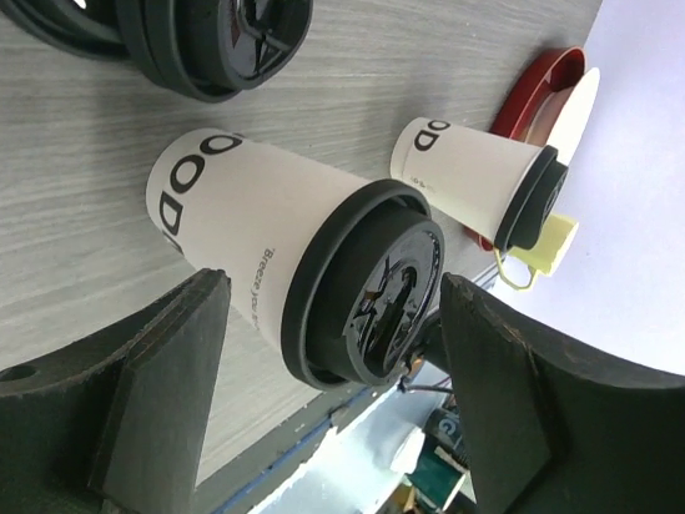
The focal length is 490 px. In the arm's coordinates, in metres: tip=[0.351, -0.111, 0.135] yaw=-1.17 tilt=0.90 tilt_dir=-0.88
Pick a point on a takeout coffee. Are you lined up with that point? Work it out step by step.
Takeout coffee: pixel (256, 227)
Going straight down, the gripper lands at: (115, 150)
Error right in the picture: about 0.011 m
Error up in the picture: about -0.011 m
Picture right, in the arm's axes = (cos(yaw), sin(yaw)) = (cos(-1.17), sin(-1.17)) = (0.390, -0.921)
Picture up, in the arm's axes = (-sin(yaw), cos(yaw)) = (0.921, 0.390)
Move = error right * picture right + error up * picture up = 0.011 * (0.390, -0.921) + (-0.011) * (0.921, 0.390) = (-0.006, -0.014) m
New position = tip + move = (0.351, -0.111) + (-0.006, -0.014) = (0.345, -0.125) m
Length of the move = sqrt((-0.006)^2 + (-0.014)^2) = 0.015 m
Lined up (within 0.02 m)? 0.015 < 0.02, so yes
